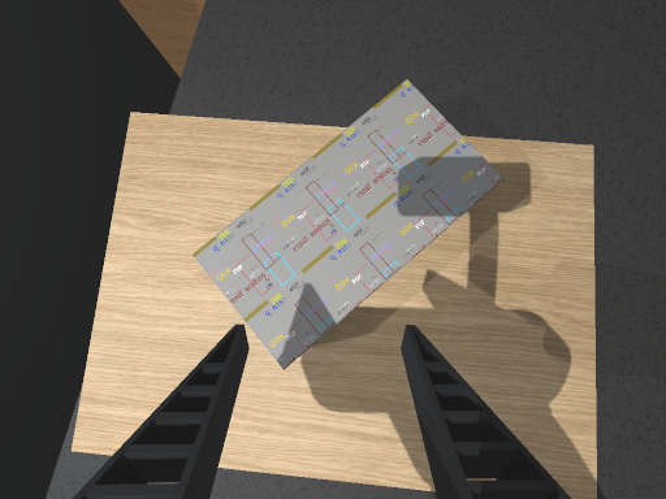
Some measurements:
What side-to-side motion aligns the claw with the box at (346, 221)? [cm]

1.4 centimeters right

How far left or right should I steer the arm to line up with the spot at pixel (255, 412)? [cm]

5.9 centimeters left

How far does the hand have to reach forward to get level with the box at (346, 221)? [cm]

approx. 9.0 centimeters

